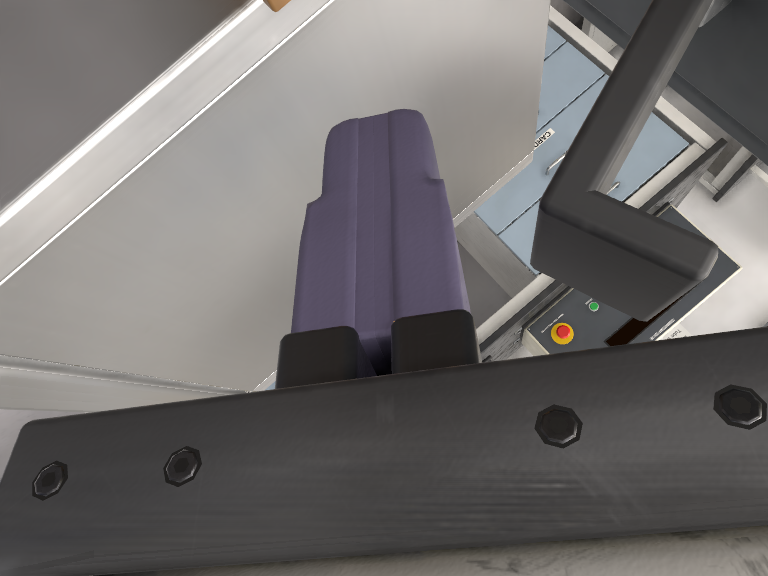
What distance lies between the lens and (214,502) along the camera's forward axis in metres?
0.065

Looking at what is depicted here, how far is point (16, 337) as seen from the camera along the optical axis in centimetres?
39.8

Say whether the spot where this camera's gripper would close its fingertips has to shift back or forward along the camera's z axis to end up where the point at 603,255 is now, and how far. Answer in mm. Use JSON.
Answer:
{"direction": "back", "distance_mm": 26}

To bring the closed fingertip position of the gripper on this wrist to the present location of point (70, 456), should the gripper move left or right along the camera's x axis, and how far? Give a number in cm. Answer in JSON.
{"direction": "left", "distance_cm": 4.1}

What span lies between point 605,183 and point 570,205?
0.51 inches

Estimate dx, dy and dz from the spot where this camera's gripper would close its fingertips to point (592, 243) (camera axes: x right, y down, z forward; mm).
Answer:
(34, 15, -29)

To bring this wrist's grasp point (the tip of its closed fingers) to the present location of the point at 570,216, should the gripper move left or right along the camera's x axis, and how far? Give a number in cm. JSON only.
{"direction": "right", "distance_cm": 2.9}

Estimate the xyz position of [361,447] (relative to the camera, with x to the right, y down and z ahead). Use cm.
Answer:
(-0.3, 1.8, 6.5)

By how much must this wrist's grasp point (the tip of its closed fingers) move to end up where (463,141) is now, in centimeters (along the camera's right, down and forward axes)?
(8.3, -13.5, 50.0)

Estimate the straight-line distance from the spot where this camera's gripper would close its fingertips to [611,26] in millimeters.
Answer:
116

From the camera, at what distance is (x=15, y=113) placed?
329mm

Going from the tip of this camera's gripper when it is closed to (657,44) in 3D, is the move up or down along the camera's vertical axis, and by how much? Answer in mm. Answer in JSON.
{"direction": "up", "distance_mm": 19}

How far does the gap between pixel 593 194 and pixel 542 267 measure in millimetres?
34

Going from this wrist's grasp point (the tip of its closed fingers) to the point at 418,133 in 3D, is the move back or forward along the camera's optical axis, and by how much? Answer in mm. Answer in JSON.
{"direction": "back", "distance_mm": 22}

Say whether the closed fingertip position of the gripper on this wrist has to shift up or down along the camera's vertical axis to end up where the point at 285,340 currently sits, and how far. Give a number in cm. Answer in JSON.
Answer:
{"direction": "down", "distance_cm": 3.1}

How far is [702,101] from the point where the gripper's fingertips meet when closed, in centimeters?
11.6

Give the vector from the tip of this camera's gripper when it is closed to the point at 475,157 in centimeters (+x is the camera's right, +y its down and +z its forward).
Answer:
(10.5, -13.0, 55.6)

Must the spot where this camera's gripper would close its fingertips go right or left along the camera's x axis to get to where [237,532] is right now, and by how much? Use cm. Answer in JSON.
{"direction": "left", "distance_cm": 1.8}

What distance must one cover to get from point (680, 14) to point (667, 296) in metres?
0.049

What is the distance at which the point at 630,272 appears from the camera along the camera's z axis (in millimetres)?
104
